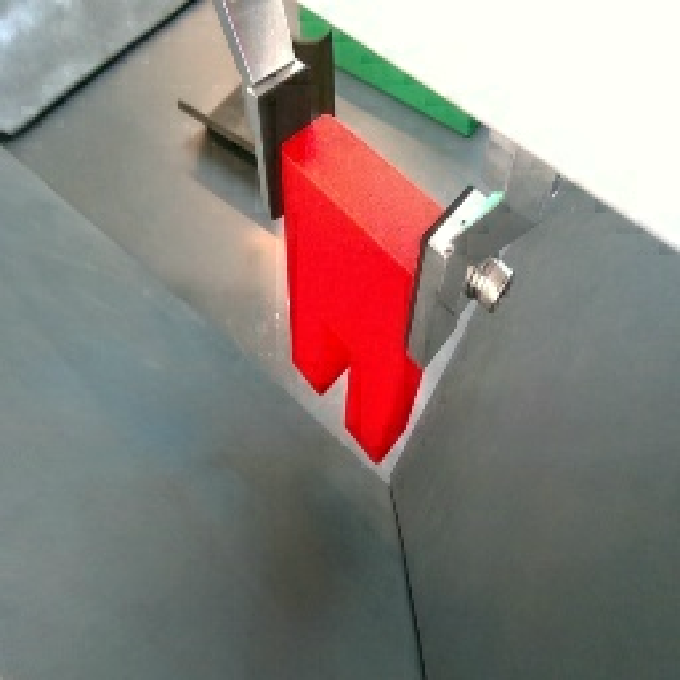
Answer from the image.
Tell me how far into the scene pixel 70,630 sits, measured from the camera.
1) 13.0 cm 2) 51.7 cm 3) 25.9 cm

1

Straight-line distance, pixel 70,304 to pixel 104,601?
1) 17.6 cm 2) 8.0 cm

1

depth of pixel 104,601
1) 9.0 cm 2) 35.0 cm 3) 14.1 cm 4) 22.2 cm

3

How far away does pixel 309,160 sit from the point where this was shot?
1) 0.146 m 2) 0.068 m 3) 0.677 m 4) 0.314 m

1

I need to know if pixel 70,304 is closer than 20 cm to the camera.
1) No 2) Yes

1

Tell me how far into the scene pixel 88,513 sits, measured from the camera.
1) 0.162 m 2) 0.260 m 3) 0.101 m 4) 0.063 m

1

